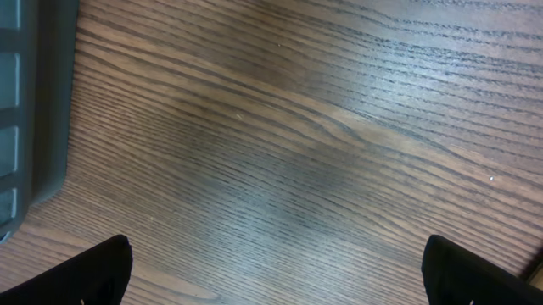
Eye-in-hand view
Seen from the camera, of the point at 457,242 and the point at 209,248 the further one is the point at 209,248.
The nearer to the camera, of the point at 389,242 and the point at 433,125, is the point at 433,125.
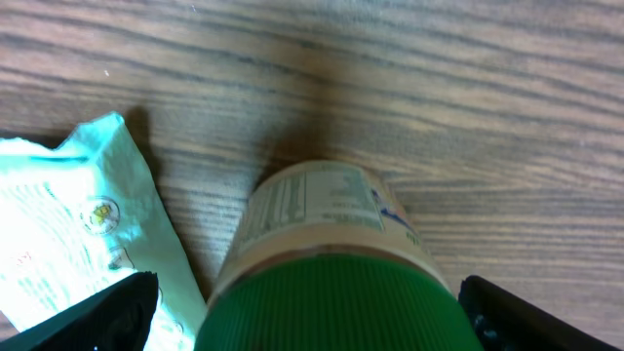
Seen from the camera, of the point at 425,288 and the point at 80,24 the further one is the point at 80,24.
